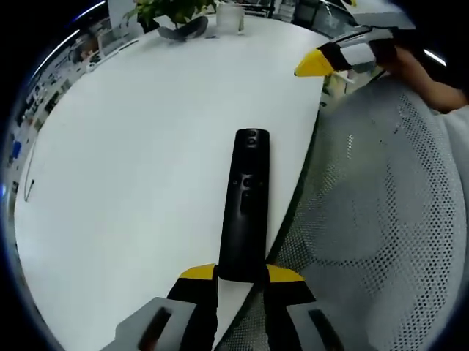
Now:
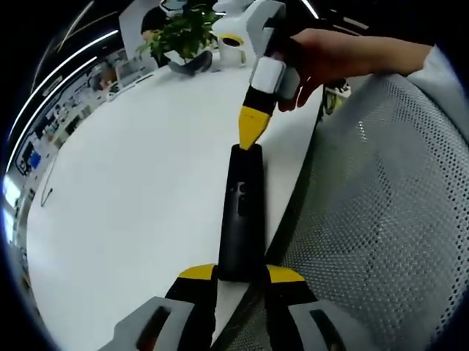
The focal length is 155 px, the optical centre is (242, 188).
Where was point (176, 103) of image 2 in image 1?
[166, 73]
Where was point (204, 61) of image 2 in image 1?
[198, 27]
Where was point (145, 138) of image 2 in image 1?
[132, 115]
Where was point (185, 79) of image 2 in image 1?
[175, 45]
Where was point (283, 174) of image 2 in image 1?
[288, 165]
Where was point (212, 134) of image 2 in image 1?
[209, 112]
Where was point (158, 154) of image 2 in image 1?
[149, 135]
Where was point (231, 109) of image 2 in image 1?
[230, 83]
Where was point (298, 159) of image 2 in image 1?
[302, 149]
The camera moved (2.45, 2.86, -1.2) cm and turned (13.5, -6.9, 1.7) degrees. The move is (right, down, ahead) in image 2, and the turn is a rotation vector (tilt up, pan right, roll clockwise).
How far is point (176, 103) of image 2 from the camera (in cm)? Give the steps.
Same point in image 1: (166, 73)
Lens distortion: too large to triangulate
Depth by eye ≈ 31.1 cm
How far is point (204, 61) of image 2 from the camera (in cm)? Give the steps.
Same point in image 1: (198, 27)
Lens distortion: too large to triangulate
Depth by eye ≈ 43.0 cm
